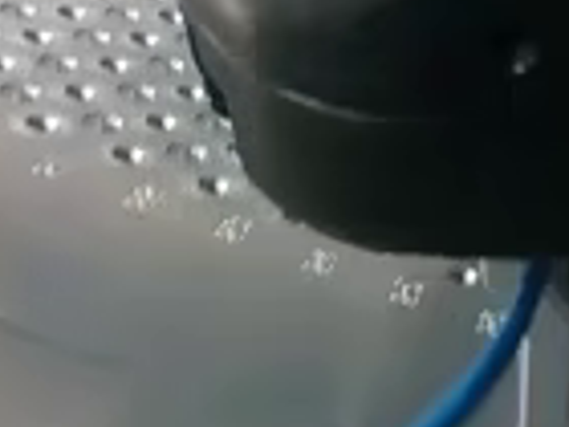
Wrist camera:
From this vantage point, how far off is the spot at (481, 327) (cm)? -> I'd say 26.3 cm.
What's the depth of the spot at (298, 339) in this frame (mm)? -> It's roughly 244 mm from the lens.
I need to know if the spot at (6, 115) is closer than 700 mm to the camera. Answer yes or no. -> Yes.
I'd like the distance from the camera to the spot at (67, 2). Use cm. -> The camera is 35.4 cm from the spot at (67, 2).
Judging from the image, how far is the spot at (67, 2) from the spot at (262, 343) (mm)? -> I get 149 mm.
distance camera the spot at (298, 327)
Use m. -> The depth is 0.248 m.
